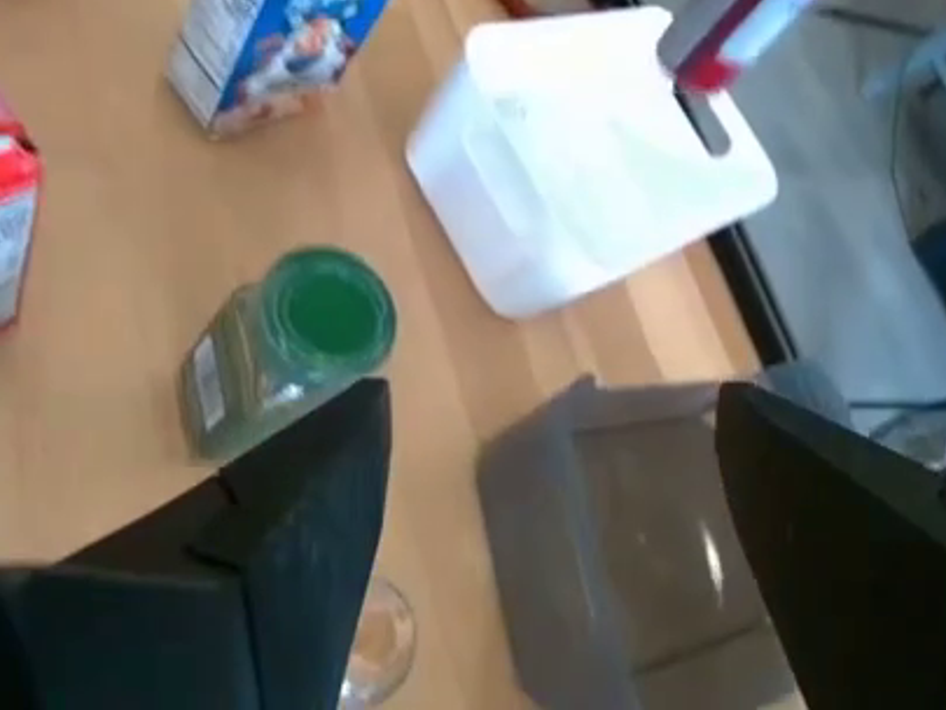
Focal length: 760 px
1. In the image, should the brown tub seen at x=648, y=512 move up or down to reach the green-capped jar seen at x=283, y=346?
up
2. In comparison to the green-capped jar seen at x=283, y=346, how is the brown tub seen at x=648, y=512 placed relative to the camera: farther or closer?
farther
3. Taking the green-capped jar seen at x=283, y=346 as the fixed target, in which direction, right or left, must the brown tub seen at x=648, y=512 travel within the frame?
left
